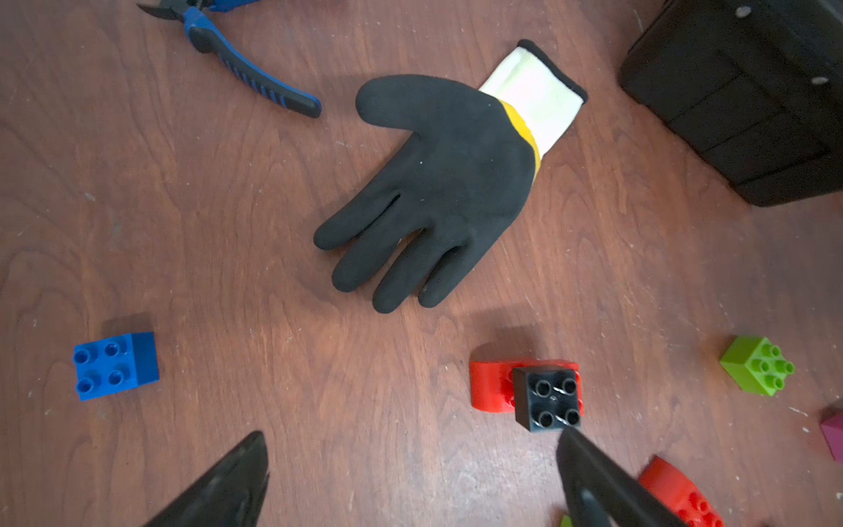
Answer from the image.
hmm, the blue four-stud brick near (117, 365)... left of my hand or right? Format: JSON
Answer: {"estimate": "left"}
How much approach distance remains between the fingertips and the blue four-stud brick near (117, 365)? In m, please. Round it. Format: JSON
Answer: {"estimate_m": 0.07}
